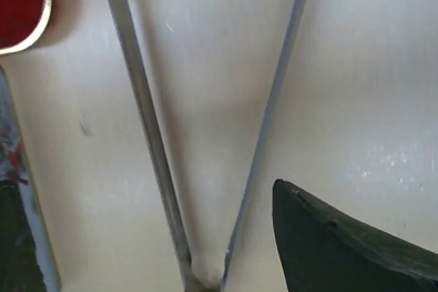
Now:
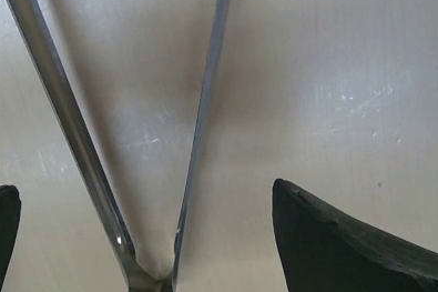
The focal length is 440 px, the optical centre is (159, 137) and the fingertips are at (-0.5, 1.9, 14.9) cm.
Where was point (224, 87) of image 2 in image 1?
[278, 132]
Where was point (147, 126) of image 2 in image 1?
[214, 157]
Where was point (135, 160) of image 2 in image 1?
[202, 184]
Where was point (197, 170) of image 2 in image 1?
[250, 198]
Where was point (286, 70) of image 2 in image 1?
[329, 122]
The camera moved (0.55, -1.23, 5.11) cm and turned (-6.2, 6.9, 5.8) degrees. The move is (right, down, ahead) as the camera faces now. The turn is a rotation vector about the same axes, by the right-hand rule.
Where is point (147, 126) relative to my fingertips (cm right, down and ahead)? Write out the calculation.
In image 1: (214, 157)
Lens distortion: small
Corrected for the turn = (214, 157) rotated by (6.2, -6.9, -5.8) degrees = (160, 106)
Shift in y = 106 − 126 = -20 px
Pixels from centre = 106 − 137 = -31 px
Depth = (focal length × move down − pixels from centre × move ahead) / shift = (440 × (-1.23) − (-31) × 5.11) / (-20) = (-541.2 − (-158.41)) / (-20) = -382.79 / (-20) = 19.1 cm
Right of the camera = (x − centre x) × depth / focal length = (147 − 159) × 19.1 / 440 = -0.5 cm
Down from the camera = (y − centre y) × depth / focal length = (126 − 137) × 19.1 / 440 = -0.5 cm
Offset = (right, down, depth) − fingertips = (-0.5, -0.5, 19.1) − (-0.5, 1.9, 14.9) = (0.0, -2.4, 4.2) cm
Between the fingers? no
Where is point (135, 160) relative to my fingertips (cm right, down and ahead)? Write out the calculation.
In image 1: (202, 184)
Lens distortion: small
Corrected for the turn = (202, 184) rotated by (6.2, -6.9, -5.8) degrees = (151, 134)
Shift in y = 134 − 160 = -26 px
Pixels from centre = 134 − 137 = -3 px
Depth = (focal length × move down − pixels from centre × move ahead) / shift = (440 × (-1.23) − (-3) × 5.11) / (-26) = (-541.2 − (-15.33)) / (-26) = -525.87 / (-26) = 20.2 cm
Right of the camera = (x − centre x) × depth / focal length = (135 − 159) × 20.2 / 440 = -1.1 cm
Down from the camera = (y − centre y) × depth / focal length = (160 − 137) × 20.2 / 440 = 1.1 cm
Offset = (right, down, depth) − fingertips = (-1.1, 1.1, 20.2) − (-0.5, 1.9, 14.9) = (-0.6, -0.8, 5.3) cm
Between the fingers? no
